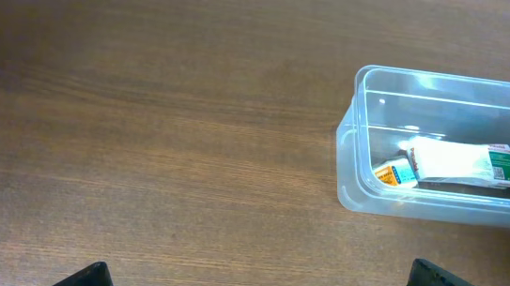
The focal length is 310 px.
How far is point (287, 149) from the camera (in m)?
0.367
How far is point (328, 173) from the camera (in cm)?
36.1
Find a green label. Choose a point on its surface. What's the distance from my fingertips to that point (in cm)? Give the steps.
Where the fingertips would meet: at (259, 277), depth ≈ 9.5 cm
Green label: at (502, 159), depth ≈ 35.6 cm
Forward = object depth − fingertip depth = 35.6 − 9.5 = 26.1 cm
Right of the fingertips ≈ 28.4 cm
Down from the fingertips ≈ -4.6 cm
Straight-line distance = √(forward² + right² + down²) = √(26.1² + 28.4² + (-4.6)²) = 38.8 cm
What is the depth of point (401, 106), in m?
0.348
